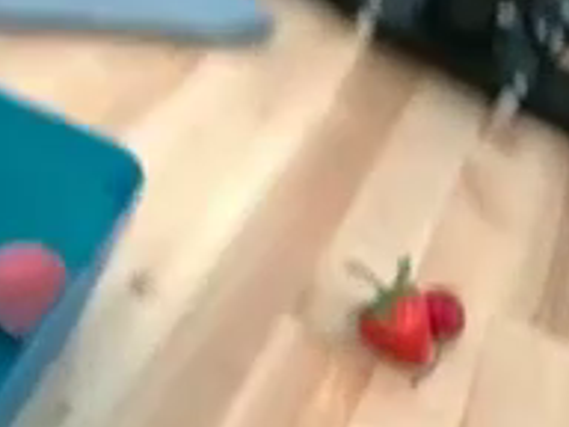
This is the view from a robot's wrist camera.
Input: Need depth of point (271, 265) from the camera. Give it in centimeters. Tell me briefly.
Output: Around 44.1 cm.
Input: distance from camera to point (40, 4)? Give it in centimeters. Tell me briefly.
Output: Its depth is about 52.2 cm.
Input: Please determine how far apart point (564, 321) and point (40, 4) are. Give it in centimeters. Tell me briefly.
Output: Estimated: 31.4 cm.
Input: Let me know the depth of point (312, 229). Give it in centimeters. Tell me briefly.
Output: I'd estimate 47.2 cm.
